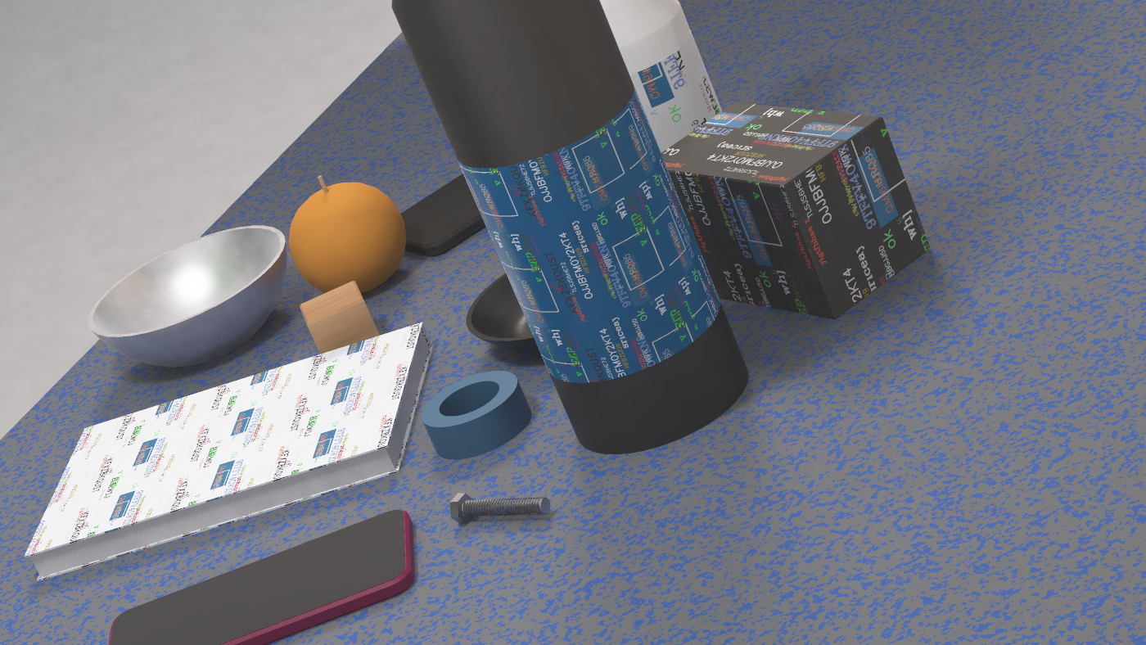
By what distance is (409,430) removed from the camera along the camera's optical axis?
155.9 cm

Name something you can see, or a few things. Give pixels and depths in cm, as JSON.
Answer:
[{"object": "box", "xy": [796, 206], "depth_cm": 146.6}]

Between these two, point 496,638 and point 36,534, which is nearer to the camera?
point 496,638

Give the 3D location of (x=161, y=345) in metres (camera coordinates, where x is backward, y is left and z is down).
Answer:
(-1.711, 0.228, 0.012)

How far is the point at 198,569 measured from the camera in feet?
4.955

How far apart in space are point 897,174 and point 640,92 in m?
0.177

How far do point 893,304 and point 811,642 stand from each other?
28.6 cm

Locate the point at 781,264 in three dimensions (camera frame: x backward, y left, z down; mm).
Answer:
(-1499, -101, -28)

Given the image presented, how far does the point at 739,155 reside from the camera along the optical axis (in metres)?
1.515

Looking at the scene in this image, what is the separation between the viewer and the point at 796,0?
191.1 centimetres

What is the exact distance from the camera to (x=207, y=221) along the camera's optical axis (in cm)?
416.7

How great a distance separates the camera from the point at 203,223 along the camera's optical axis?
13.673ft

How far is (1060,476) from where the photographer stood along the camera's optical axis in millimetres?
1278

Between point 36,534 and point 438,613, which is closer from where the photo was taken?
point 438,613

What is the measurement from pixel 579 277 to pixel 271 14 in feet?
11.788

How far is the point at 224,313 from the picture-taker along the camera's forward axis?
67.20 inches

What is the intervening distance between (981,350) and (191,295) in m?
0.574
